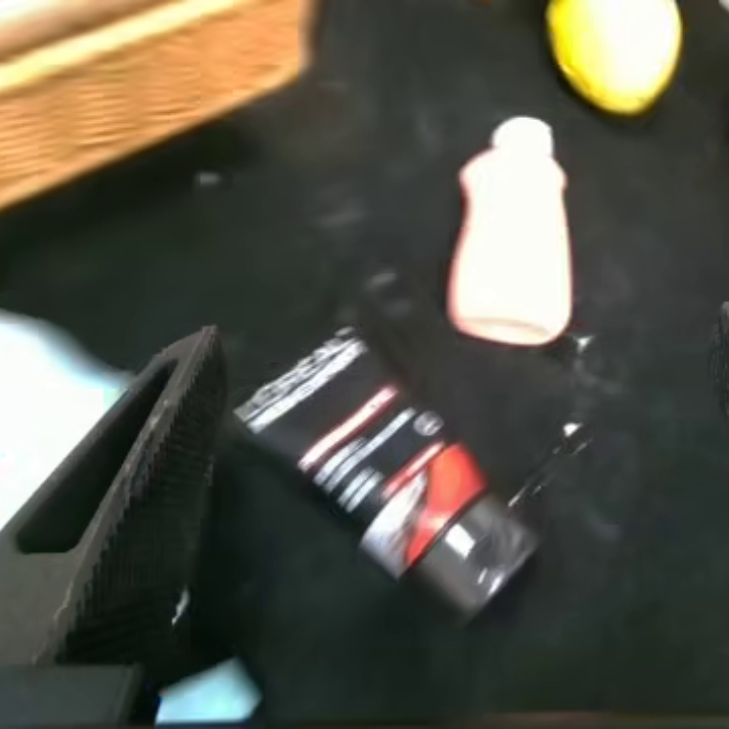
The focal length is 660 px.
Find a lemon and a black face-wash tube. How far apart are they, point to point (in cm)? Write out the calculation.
Lemon: pixel (614, 37), depth ≈ 33.7 cm
Black face-wash tube: pixel (335, 418), depth ≈ 25.2 cm
Difference across the image ≈ 23.3 cm
Depth difference = 33.7 − 25.2 = 8.5 cm
Distance = √(difference across the image² + depth difference²) = √(23.3² + 8.5²) = 24.8 cm
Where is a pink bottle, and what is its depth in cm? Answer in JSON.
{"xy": [511, 276], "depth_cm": 28.8}
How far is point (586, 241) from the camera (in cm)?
34.3
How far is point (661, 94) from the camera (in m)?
0.397
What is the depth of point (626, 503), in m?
0.299
